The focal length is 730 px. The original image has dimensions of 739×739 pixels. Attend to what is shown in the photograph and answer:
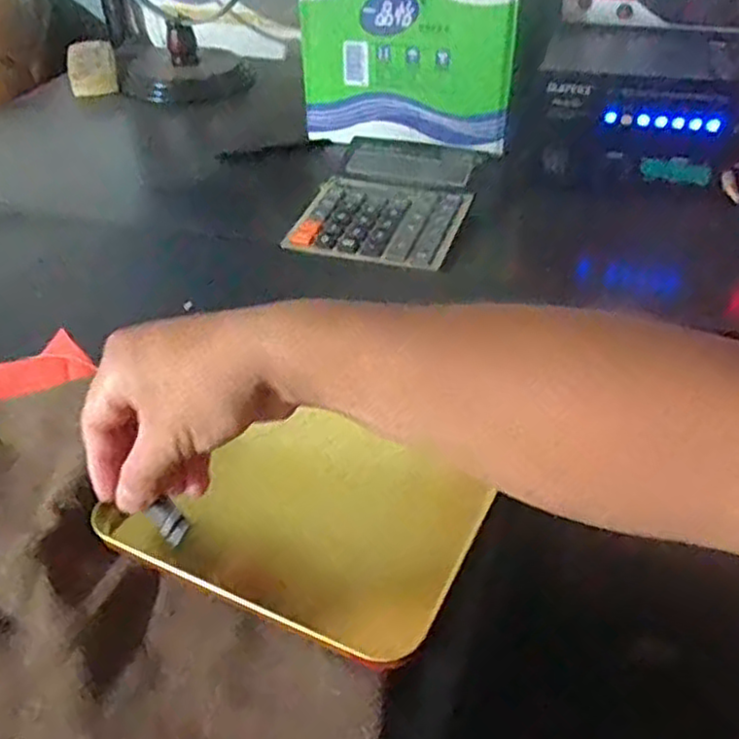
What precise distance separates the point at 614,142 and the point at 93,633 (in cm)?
64.2

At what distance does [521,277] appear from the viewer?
81.1 centimetres

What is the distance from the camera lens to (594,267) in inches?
31.76

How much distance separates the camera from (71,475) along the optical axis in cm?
41.8

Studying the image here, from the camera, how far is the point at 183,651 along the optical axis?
0.360 m

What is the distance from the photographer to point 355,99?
85.7cm

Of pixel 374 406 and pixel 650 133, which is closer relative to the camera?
pixel 374 406

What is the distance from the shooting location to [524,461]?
319mm

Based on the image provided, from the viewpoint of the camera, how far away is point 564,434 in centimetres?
30.4

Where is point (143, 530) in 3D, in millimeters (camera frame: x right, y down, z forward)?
(-129, 92, 417)

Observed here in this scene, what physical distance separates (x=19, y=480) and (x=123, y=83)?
808 mm

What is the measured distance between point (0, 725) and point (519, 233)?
652 millimetres

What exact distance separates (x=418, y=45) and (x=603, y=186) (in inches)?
9.98

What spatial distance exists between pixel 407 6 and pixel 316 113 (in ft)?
0.543

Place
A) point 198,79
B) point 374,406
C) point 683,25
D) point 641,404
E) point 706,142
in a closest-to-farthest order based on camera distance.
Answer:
point 641,404 < point 374,406 < point 706,142 < point 683,25 < point 198,79

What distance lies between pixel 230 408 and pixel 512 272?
532 mm

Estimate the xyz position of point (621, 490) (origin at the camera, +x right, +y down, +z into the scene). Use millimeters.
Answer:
(105, 50, 305)

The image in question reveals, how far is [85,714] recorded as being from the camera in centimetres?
33.1

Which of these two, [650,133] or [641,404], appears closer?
[641,404]

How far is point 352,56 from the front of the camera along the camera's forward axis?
82.6 centimetres

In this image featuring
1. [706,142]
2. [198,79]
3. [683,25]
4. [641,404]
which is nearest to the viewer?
[641,404]

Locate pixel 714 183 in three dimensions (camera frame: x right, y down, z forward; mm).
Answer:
(340, -183, 723)

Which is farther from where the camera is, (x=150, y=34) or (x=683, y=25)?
(x=150, y=34)
